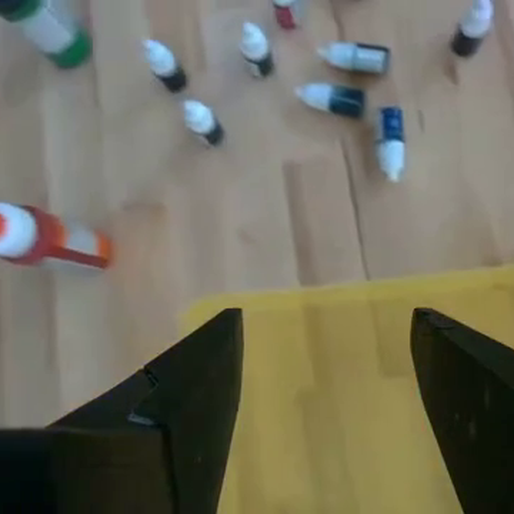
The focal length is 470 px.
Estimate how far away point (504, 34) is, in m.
0.32
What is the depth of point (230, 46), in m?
0.35
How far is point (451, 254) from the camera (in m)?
0.31
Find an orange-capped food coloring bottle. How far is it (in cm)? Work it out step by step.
Pixel: (17, 233)
Edge pixels: (27, 265), (34, 207)
Size in pixels = sqrt((34 - 27)^2 + (265 - 207)^2) = 58 px
Physical size: about 3.3 cm
Distance = focal length * physical size / size in pixels = 470 * 3.3 / 58 = 26.7 cm
